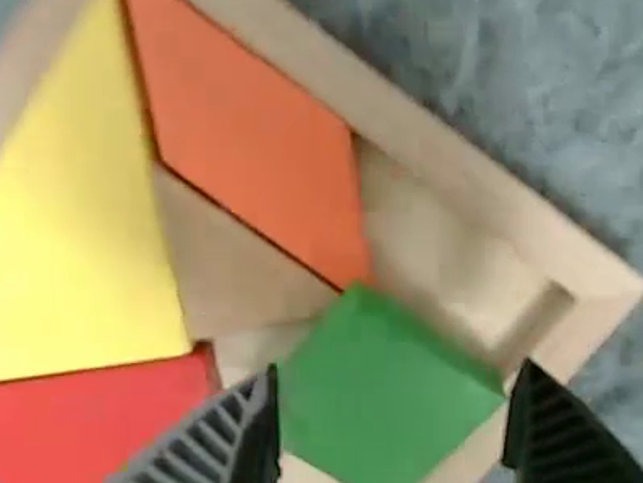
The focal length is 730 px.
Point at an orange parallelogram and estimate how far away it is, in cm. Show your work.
Location: (250, 128)
Endpoints: (196, 190), (281, 73)
Span in pixels = sqrt((281 - 196)^2 + (190 - 73)^2) = 145 px
Real span: about 2.6 cm
Distance = focal length * real span / span in pixels = 730 * 2.6 / 145 = 13.1 cm
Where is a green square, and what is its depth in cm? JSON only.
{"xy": [386, 389], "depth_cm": 14.1}
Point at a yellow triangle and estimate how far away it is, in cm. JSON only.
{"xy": [39, 242], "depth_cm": 13.6}
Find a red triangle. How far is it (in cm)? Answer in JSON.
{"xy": [55, 427], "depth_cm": 14.6}
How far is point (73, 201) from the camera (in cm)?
13.4
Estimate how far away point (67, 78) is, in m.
0.127
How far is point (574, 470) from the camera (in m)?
0.099
